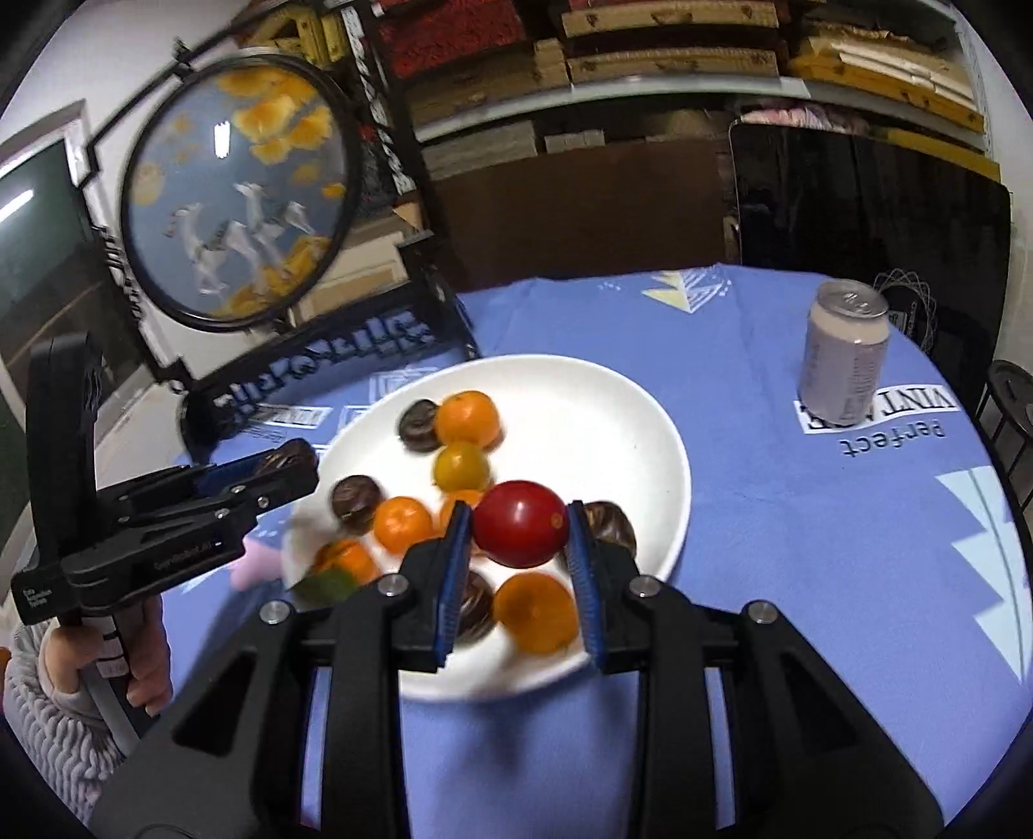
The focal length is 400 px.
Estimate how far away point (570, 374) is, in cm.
29.3
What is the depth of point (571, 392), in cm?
29.1
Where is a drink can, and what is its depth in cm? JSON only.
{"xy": [843, 352], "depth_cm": 18.3}
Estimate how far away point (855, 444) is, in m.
0.199
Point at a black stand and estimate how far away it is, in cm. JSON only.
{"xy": [239, 188], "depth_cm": 27.3}
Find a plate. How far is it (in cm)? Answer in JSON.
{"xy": [607, 401], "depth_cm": 26.9}
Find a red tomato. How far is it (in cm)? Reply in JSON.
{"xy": [521, 523], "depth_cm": 10.6}
